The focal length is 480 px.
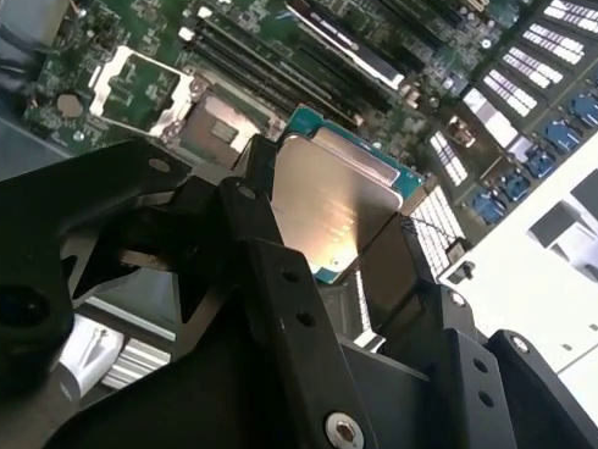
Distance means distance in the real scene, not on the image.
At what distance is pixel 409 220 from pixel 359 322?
236mm

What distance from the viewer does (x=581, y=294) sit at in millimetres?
533

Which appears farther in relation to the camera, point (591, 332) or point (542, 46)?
point (591, 332)

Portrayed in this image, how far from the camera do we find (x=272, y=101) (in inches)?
15.30

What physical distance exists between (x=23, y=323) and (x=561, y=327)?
616mm

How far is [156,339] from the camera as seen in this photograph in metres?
0.332

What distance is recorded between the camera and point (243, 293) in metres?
0.084

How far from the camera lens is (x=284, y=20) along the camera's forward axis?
0.359 m

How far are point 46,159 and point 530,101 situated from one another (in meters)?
0.378

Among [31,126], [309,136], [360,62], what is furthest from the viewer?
[31,126]

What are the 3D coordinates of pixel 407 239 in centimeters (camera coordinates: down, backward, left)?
(0.4, -13.8, -3.1)

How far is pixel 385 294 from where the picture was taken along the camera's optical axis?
133 millimetres

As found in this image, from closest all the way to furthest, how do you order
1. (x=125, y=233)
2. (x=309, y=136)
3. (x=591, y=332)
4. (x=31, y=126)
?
(x=125, y=233)
(x=309, y=136)
(x=31, y=126)
(x=591, y=332)

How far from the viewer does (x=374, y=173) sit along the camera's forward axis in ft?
0.469

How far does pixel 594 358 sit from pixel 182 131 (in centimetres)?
55.8

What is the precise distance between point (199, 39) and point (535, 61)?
0.242 meters

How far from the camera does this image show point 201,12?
33.9 centimetres

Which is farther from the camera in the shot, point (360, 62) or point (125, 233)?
point (360, 62)

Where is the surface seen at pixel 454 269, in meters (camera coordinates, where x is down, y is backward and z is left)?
(0.028, -0.300, -0.097)

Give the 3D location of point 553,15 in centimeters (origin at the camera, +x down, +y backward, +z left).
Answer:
(-14.7, -32.7, -17.8)

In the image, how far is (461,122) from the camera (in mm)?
354

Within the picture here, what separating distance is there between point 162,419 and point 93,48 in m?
0.377

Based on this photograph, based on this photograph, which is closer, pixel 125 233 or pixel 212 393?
pixel 212 393
